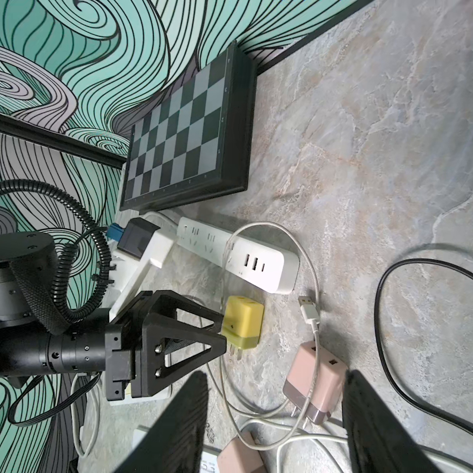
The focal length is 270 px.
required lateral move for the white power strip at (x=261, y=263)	left
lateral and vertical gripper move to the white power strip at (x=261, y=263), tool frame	left: 1.0 cm, then down: 6.0 cm
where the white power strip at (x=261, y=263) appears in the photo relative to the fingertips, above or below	above
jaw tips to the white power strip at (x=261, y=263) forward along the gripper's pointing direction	17.1 cm
